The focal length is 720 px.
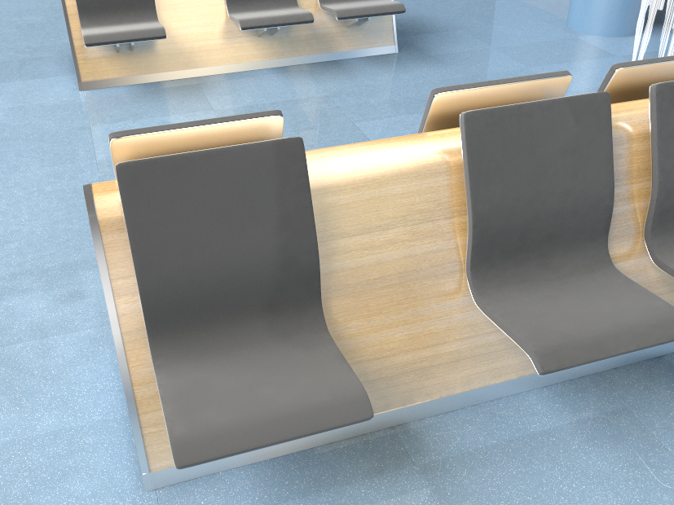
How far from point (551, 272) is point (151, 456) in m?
1.32

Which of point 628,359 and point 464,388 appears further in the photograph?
point 628,359

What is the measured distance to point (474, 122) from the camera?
2070 millimetres

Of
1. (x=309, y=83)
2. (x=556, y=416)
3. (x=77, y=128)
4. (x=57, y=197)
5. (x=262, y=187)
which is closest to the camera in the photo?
(x=262, y=187)

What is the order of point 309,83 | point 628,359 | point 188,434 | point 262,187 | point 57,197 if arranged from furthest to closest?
point 309,83, point 57,197, point 628,359, point 262,187, point 188,434

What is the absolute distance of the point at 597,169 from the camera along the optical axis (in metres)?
2.22

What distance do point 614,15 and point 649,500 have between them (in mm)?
4533

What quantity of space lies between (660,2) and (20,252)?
12.7 feet

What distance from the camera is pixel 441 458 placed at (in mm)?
2144

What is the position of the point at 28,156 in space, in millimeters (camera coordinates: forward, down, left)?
(3903, -521, 1680)

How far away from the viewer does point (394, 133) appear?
4155 mm

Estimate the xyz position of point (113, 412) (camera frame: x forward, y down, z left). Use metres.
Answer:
(2.30, 0.51, 0.72)

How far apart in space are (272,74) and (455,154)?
3101 millimetres

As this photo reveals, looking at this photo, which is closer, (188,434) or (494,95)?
(188,434)

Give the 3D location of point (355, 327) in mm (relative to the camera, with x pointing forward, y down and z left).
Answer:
(2148, 224, -56)

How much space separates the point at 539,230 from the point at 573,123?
33cm

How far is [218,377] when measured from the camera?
6.14 feet

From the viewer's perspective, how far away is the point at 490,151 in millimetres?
2100

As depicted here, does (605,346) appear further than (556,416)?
No

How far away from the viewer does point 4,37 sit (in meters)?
5.76

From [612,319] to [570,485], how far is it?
489 millimetres

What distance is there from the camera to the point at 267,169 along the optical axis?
1.91 m

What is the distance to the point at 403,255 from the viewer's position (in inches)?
84.7
